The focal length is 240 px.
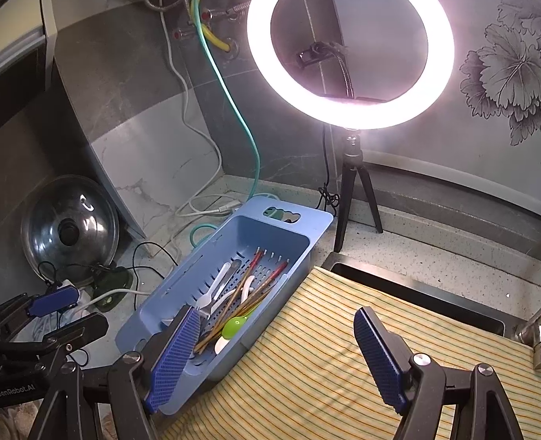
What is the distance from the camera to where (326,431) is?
185 mm

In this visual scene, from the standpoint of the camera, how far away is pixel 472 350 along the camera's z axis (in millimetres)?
193

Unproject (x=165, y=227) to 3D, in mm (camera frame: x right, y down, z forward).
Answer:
(-265, 15, 576)

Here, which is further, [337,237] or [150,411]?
[337,237]

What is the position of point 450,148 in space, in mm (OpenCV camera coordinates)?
(308, -133, 323)

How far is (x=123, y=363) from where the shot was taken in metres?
0.064

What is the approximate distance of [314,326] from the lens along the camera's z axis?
29.6 cm

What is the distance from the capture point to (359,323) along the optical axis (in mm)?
100

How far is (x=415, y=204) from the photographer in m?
0.379

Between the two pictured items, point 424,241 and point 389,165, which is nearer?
point 424,241

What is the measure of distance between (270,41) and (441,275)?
0.444 metres

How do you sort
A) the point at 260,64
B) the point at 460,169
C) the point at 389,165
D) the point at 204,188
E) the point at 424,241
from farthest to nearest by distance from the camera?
the point at 204,188, the point at 389,165, the point at 424,241, the point at 460,169, the point at 260,64

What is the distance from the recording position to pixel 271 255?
1.478 ft

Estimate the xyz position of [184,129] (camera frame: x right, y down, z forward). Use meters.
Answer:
(-0.217, -0.230, 0.557)

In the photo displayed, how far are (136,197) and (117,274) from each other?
20.1 cm

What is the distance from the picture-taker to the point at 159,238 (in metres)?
0.564

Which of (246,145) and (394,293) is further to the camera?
(246,145)

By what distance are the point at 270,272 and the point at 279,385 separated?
20.8cm

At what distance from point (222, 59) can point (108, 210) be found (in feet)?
1.614

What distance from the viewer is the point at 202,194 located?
2.120ft

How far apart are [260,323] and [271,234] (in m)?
0.162

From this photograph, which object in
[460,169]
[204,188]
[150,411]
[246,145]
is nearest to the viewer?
[150,411]

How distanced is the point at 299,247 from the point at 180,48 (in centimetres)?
55.3
